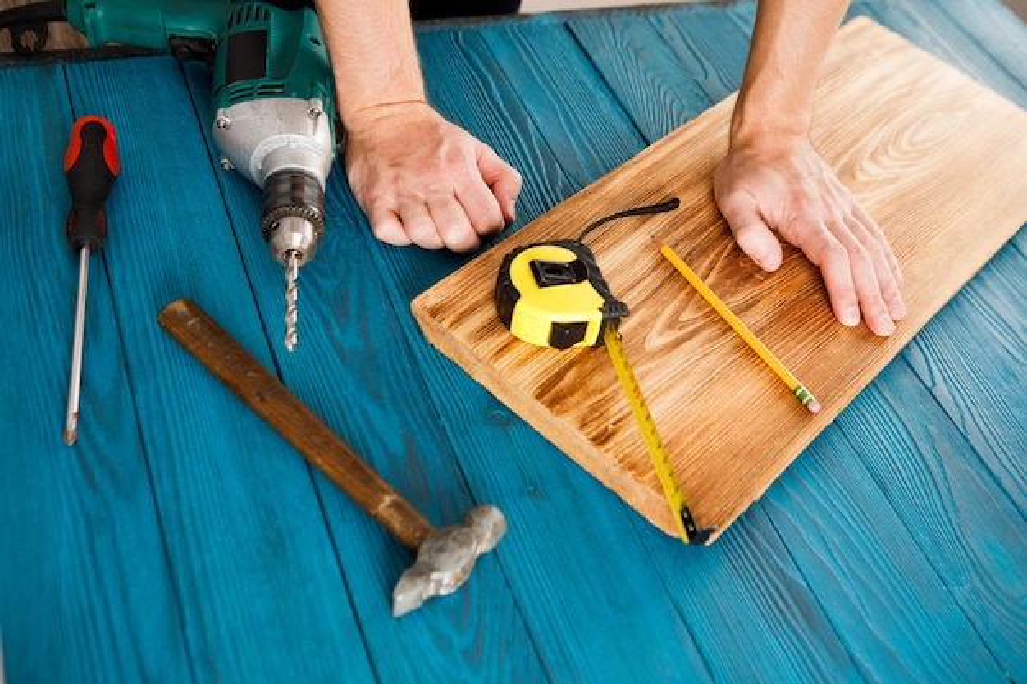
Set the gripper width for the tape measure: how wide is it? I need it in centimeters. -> 7.2 cm.
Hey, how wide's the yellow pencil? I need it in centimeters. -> 0.8 cm.
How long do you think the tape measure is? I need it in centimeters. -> 25.6 cm.
